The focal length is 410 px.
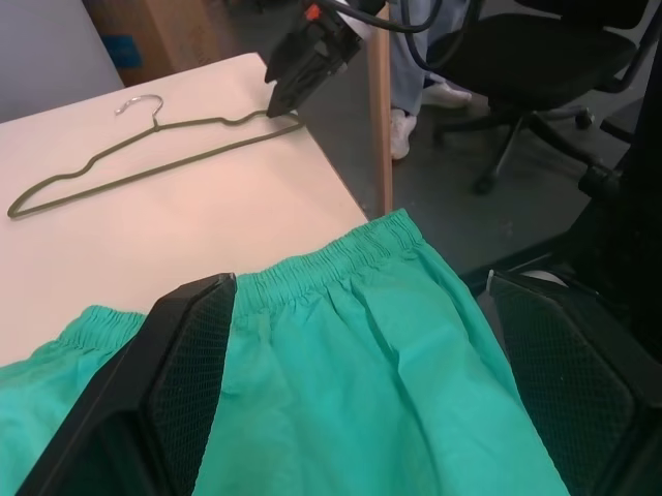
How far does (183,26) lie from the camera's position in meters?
1.084

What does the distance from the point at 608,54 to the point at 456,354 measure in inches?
45.27

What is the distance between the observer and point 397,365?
0.191 metres

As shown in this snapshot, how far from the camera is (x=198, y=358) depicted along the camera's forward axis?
0.076 m

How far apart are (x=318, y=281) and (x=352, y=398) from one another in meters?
0.072

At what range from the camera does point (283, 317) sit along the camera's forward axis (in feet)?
0.718

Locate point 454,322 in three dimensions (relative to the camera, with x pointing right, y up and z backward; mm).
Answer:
(62, -37, -204)

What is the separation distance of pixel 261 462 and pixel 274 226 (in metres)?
0.176

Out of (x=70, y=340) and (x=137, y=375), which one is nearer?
(x=137, y=375)

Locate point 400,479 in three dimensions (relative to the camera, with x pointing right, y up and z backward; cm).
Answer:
(2.8, -9.4, -16.2)

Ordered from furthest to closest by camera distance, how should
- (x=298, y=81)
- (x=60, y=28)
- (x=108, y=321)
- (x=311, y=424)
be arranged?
(x=60, y=28) > (x=298, y=81) > (x=108, y=321) > (x=311, y=424)

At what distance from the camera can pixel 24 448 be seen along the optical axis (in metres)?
0.182

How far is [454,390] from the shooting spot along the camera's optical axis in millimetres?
175

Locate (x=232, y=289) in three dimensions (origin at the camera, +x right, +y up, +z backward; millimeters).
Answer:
(-25, -11, -104)

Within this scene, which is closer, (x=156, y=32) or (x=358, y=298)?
(x=358, y=298)

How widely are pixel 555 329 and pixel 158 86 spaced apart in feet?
1.836

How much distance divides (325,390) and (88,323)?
0.150 metres

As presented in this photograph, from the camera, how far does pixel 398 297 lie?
0.216 m

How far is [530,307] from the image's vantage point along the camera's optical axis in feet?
0.279

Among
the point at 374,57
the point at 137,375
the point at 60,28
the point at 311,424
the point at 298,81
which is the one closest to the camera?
the point at 137,375

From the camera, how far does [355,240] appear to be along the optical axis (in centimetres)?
26.0

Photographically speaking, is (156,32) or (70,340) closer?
(70,340)

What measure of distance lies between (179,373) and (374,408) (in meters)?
0.133
